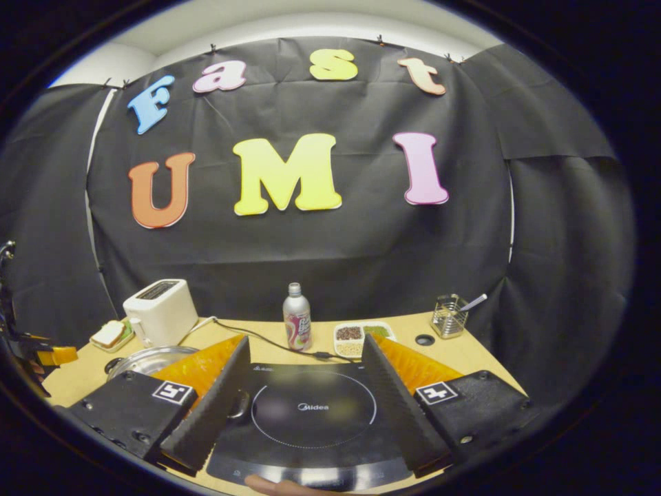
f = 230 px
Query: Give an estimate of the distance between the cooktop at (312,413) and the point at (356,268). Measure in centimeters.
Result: Roughly 56.1 cm
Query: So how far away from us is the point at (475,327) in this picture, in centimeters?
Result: Roughly 83.8 cm
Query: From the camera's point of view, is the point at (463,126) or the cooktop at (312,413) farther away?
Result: The point at (463,126)
